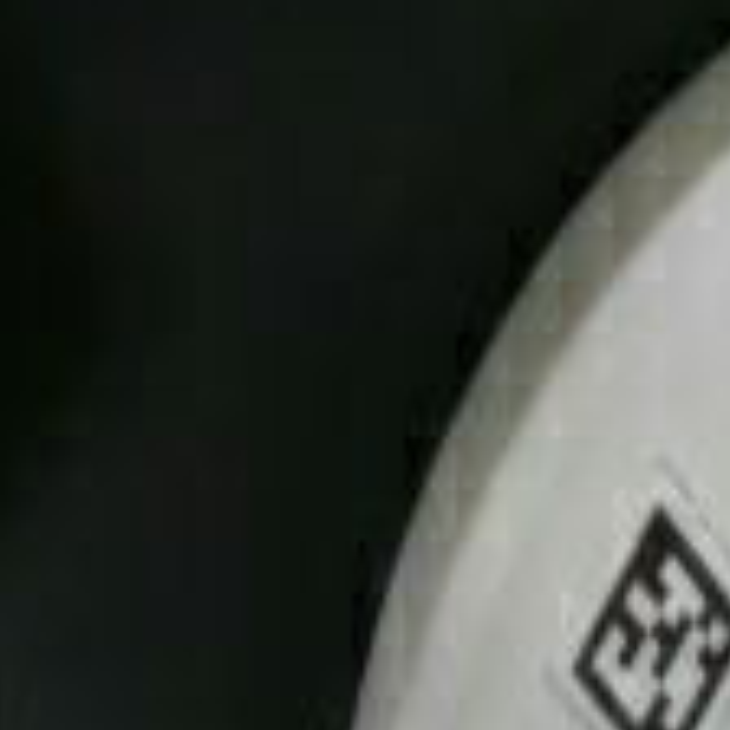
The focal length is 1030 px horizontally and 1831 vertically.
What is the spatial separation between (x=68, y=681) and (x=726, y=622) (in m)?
0.10

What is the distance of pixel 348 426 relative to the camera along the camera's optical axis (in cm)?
15.4

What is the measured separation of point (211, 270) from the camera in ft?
0.48

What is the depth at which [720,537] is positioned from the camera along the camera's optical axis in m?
0.16

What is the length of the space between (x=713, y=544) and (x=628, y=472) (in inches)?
0.61

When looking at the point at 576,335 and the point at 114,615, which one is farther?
the point at 114,615

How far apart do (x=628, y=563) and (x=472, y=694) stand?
0.03m

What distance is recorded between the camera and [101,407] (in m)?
0.15

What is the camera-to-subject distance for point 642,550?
6.21 inches

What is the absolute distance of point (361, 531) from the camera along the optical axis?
15.7cm

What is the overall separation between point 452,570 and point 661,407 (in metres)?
0.04

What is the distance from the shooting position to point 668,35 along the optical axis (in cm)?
14.6

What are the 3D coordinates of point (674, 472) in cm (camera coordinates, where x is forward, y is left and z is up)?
(15.5, -4.6, -0.9)

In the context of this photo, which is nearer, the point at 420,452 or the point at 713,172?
the point at 713,172

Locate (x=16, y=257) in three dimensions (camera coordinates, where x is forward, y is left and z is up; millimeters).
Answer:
(144, 49, 9)

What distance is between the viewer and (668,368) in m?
0.15

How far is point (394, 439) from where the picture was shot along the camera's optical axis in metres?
0.15

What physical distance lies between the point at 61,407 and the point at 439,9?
0.06m

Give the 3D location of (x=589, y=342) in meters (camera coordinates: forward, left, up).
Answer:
(0.136, -0.030, 0.002)
